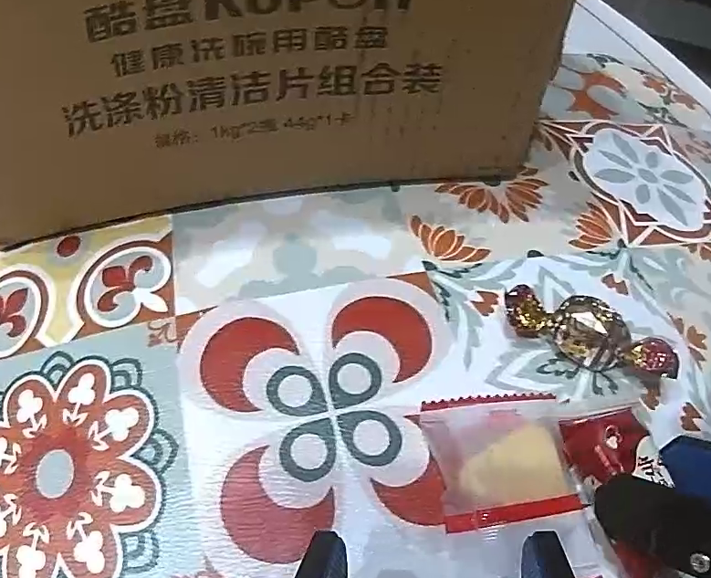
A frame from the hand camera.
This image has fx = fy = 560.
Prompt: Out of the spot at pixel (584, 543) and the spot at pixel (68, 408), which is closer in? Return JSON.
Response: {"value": "spot at pixel (584, 543)"}

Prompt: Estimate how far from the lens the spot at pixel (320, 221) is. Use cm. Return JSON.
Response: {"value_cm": 21.9}

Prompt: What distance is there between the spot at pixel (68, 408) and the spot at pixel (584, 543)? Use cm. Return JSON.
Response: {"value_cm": 16.5}

